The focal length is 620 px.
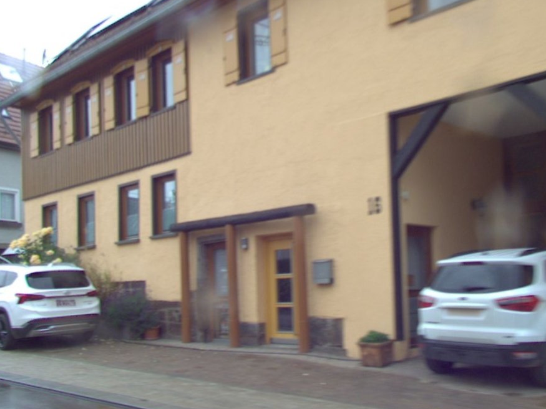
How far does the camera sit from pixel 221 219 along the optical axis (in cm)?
1183

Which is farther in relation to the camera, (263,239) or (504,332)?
(263,239)

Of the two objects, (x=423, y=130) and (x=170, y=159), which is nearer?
(x=423, y=130)

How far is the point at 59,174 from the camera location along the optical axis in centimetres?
1696

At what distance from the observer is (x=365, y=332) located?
9.71m

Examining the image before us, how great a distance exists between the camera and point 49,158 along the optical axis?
57.7 ft

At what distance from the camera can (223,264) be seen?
12567 millimetres

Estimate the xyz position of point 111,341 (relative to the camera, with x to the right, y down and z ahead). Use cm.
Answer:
(-345, 287, 1313)

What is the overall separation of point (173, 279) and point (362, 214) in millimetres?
5000

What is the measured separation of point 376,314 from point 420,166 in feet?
8.25

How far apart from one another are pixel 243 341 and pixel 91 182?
6684 mm

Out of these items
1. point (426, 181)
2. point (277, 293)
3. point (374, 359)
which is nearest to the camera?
point (374, 359)

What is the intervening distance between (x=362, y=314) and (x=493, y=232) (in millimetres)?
3640

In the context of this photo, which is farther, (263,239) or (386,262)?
(263,239)

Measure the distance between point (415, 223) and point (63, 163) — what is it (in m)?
10.6

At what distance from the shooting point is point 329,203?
34.2ft

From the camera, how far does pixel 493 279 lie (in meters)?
7.37

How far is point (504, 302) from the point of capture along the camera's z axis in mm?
7220

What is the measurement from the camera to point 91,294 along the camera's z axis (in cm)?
1278

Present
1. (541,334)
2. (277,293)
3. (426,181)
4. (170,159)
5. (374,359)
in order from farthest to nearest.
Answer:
(170,159)
(277,293)
(426,181)
(374,359)
(541,334)

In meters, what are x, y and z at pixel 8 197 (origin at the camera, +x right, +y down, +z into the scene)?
(-11.55, -0.27, 27.33)

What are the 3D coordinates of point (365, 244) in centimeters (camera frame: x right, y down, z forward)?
(148, 62, 986)

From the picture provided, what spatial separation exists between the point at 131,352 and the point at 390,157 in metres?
5.86
